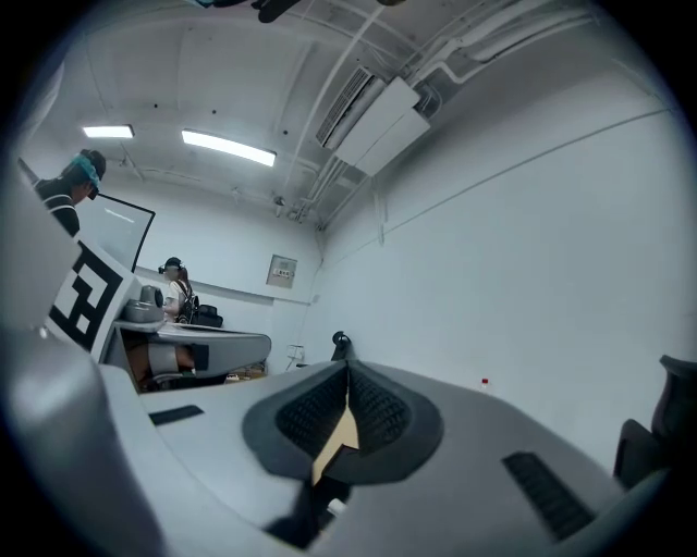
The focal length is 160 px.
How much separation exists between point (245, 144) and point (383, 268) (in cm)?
207.8

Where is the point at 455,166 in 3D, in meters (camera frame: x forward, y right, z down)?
(1.062, 0.862, -0.926)

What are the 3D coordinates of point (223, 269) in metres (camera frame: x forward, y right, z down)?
(2.322, -2.106, -0.163)

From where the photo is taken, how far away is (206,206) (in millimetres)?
2246

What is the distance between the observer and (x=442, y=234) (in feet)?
3.588

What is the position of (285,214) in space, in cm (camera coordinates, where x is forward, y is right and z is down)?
(296.5, -127.2, -125.8)

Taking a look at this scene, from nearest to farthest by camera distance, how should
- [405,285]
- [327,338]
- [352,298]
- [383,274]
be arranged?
[405,285]
[383,274]
[352,298]
[327,338]

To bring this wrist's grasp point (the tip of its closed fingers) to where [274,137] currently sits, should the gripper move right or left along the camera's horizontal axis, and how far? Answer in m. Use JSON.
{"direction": "left", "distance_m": 1.053}

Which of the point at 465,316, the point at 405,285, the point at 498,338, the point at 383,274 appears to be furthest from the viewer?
the point at 383,274

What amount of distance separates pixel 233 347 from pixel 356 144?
1.963 meters

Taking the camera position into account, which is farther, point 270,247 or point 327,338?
point 270,247

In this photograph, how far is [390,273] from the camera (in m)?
1.486

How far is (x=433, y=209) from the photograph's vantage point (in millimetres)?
1201

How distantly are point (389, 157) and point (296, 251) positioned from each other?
2241 mm

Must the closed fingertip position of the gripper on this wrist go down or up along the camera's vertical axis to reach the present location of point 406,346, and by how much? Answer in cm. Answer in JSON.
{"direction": "down", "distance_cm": 45.2}

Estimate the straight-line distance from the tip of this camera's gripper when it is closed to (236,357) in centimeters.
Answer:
8.9

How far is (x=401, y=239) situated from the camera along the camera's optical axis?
1466 millimetres

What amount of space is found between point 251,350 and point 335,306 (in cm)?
209.8

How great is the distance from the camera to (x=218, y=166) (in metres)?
1.946

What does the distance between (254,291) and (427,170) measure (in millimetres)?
2943

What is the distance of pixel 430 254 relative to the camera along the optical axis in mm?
1156

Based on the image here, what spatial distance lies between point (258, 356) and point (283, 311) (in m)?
2.910

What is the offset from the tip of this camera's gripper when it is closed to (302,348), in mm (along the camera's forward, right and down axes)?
(2642, -867, 1196)

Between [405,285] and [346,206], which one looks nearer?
[405,285]

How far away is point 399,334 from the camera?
1233mm

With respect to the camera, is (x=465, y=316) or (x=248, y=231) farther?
(x=248, y=231)

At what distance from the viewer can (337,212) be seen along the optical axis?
2.905 m
